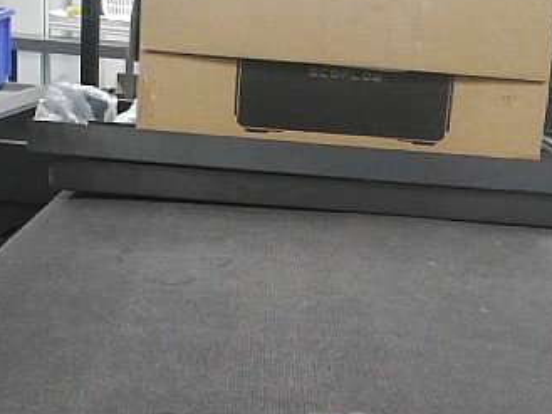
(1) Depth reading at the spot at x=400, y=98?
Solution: 96.6 centimetres
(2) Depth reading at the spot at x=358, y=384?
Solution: 51.4 centimetres
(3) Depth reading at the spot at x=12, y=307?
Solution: 60.1 centimetres
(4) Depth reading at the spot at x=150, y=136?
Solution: 90.6 centimetres
